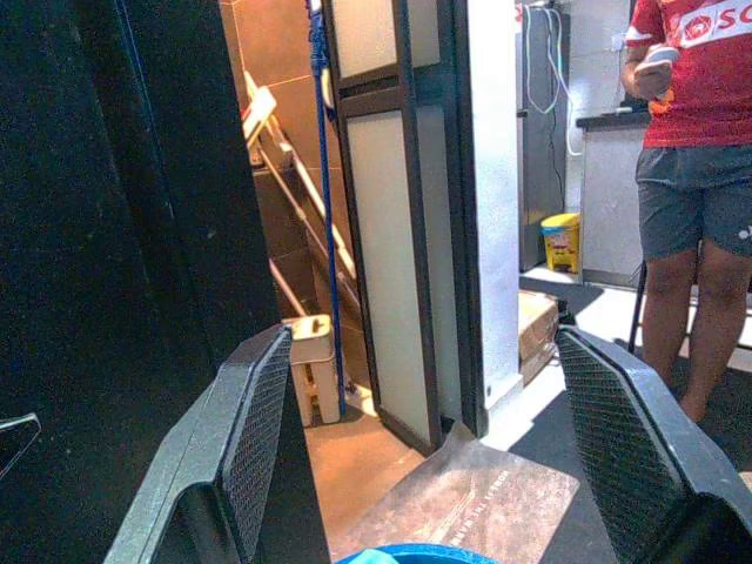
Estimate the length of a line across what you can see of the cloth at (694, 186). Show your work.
Physical span ≈ 24.8 cm
Edges: (693, 148), (696, 247)
Apparent span = √((696 - 693)² + (247 - 148)²) = 99 px
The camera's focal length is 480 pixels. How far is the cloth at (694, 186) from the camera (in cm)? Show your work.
Depth = focal length · physical span / apparent span = 480 · 24.8 / 99 = 120.2 cm
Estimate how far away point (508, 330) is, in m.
1.362
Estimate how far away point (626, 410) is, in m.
0.082
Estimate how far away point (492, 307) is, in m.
1.282
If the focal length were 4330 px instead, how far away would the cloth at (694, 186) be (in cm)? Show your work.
Depth = focal length · physical span / apparent span = 4330 · 24.8 / 99 = 1084.7 cm
